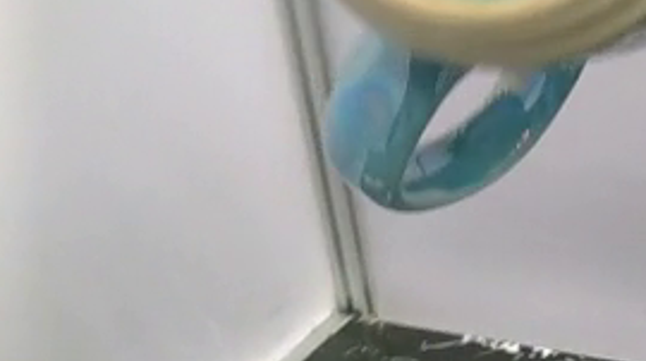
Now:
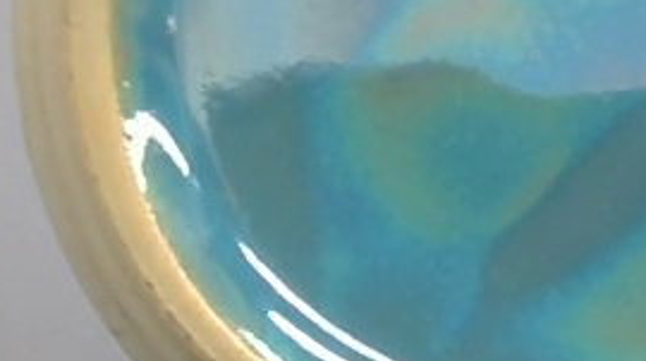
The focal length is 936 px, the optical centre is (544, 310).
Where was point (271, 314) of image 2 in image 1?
out of view
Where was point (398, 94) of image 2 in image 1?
out of view
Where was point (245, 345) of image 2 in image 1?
out of view
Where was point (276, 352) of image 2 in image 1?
out of view
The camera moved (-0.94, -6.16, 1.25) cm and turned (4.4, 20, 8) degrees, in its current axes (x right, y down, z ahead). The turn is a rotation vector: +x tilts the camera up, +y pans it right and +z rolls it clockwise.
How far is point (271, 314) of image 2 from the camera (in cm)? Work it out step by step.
Same point in image 1: out of view, so can't triangulate
Estimated depth ≈ 7.9 cm
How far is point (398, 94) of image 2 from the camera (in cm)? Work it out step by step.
Same point in image 1: out of view, so can't triangulate
Estimated depth ≈ 7.9 cm
